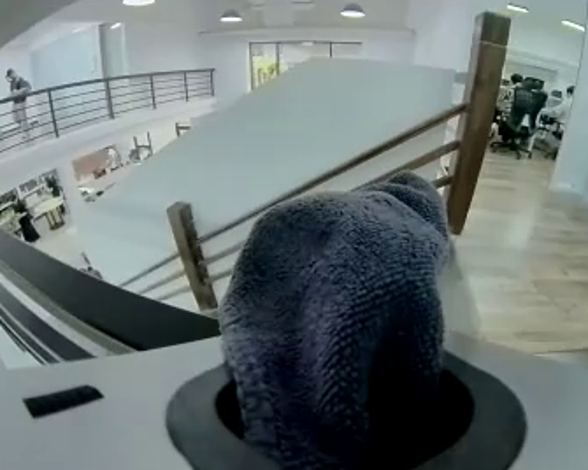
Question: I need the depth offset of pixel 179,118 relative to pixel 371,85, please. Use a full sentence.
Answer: With pixel 371,85 set to zero depth, pixel 179,118 sits at 17.0 feet.

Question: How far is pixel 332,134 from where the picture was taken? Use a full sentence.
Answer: Judging by eye, pixel 332,134 is 4.7 feet from the camera.

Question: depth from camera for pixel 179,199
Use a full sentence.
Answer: In camera coordinates, pixel 179,199 has a depth of 7.0 feet.

